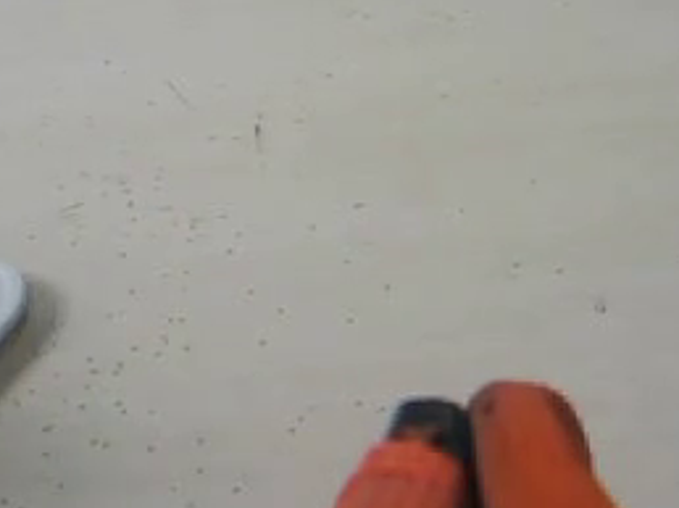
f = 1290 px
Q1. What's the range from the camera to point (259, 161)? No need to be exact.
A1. Roughly 50 cm.

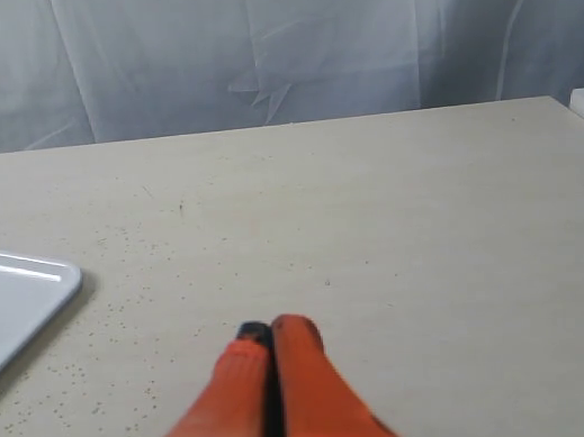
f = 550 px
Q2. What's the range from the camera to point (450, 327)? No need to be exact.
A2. Roughly 37 cm.

